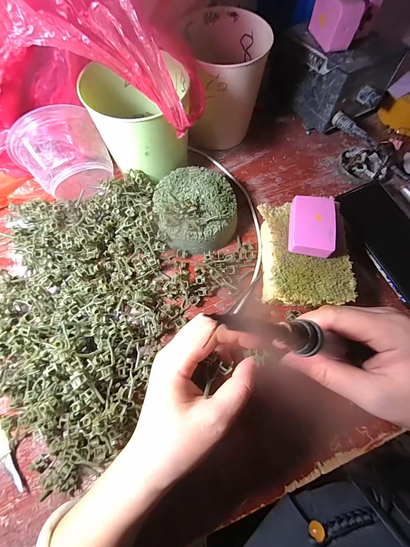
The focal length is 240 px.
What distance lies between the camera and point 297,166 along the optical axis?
0.36 meters

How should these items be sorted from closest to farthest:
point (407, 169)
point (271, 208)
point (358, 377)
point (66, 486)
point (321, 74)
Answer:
point (358, 377), point (66, 486), point (271, 208), point (321, 74), point (407, 169)

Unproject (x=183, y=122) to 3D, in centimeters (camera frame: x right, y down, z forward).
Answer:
(-2.1, -14.8, 23.6)

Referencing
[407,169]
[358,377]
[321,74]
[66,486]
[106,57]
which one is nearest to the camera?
[358,377]

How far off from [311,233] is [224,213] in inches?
3.91

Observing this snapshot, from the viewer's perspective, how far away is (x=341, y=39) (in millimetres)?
305

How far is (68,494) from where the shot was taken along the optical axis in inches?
8.59

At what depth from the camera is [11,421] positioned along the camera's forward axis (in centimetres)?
23.5

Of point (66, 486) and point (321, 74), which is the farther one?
point (321, 74)

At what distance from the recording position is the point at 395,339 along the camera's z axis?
0.15m

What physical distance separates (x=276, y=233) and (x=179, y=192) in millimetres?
125

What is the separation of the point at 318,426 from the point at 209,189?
0.28 metres

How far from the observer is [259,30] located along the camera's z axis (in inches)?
11.60

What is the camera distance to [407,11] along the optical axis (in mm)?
384

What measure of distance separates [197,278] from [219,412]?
0.15 meters

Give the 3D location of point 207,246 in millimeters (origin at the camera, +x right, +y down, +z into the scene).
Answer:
(3, -33, 296)

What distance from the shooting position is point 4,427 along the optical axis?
0.23 meters

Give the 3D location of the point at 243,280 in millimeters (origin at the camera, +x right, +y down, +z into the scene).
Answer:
(48, 9, 298)

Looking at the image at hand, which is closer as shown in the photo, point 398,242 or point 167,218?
point 167,218

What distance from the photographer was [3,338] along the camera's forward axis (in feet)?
0.79

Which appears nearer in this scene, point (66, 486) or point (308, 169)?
point (66, 486)

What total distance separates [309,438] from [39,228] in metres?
0.39

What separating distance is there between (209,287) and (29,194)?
0.29m
